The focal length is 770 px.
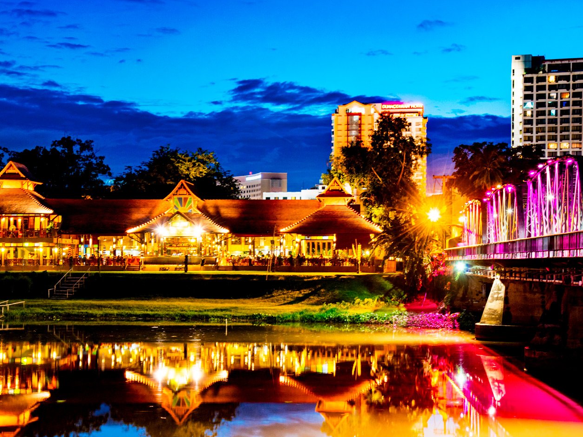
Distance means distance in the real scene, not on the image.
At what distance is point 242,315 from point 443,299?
13.8 metres

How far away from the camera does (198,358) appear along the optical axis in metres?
29.9

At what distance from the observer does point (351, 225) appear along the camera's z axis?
64.5m

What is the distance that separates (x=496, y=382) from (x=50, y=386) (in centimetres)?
1429

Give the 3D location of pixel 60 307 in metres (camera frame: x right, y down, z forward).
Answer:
(-13.85, 5.36, 46.30)

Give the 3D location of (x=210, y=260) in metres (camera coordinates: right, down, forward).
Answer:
(-6.27, 3.29, 60.04)

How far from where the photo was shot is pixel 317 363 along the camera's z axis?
29141mm

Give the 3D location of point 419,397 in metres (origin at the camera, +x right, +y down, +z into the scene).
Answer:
(3.83, 5.36, 23.15)

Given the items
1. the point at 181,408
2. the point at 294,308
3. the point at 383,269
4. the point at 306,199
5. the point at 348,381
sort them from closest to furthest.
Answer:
the point at 181,408 < the point at 348,381 < the point at 294,308 < the point at 383,269 < the point at 306,199

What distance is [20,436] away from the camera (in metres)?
18.4

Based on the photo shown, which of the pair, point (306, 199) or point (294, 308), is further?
point (306, 199)

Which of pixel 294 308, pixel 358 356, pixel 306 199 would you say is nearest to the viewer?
pixel 358 356

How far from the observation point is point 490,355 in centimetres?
3158

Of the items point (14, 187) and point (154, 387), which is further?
point (14, 187)

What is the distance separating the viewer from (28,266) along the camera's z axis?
59.6 metres

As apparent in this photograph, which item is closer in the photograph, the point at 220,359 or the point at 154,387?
the point at 154,387

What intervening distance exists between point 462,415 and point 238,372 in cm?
877

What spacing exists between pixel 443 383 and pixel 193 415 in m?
8.98

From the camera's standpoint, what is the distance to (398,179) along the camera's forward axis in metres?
69.9

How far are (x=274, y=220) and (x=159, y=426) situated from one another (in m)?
49.9

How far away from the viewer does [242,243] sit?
68.9m

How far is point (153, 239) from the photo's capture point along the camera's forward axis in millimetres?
64886

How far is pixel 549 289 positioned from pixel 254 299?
22.0 meters
